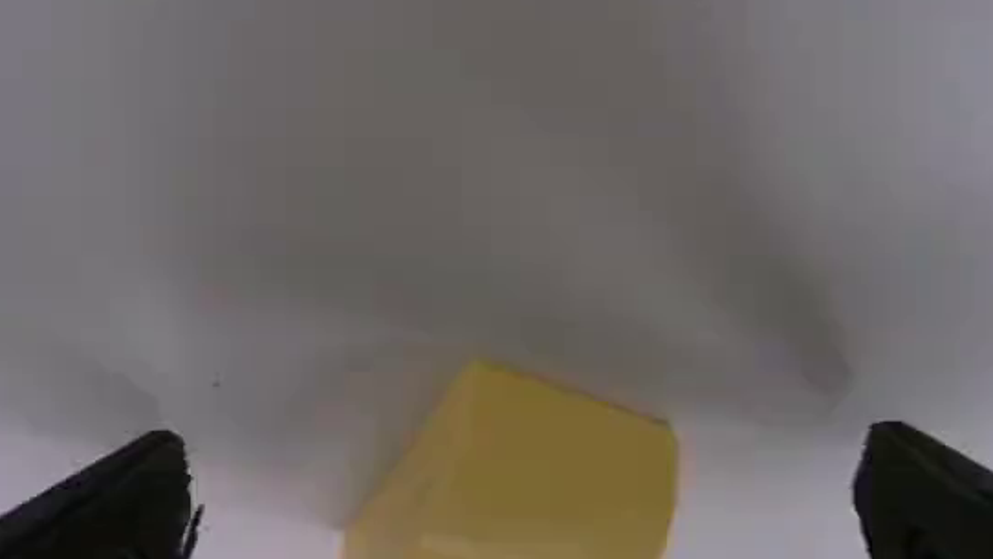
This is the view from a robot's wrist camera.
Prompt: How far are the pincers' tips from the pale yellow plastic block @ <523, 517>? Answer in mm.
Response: approx. 7 millimeters

